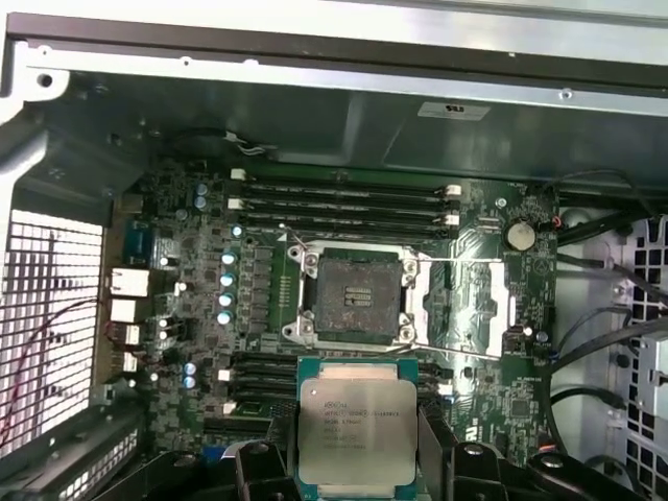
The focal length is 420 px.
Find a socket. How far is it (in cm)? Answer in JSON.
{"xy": [358, 299], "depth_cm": 29.2}
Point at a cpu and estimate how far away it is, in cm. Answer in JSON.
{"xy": [356, 429], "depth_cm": 14.8}
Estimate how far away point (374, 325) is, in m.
0.291
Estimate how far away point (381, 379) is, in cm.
15.3
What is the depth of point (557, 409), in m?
0.308
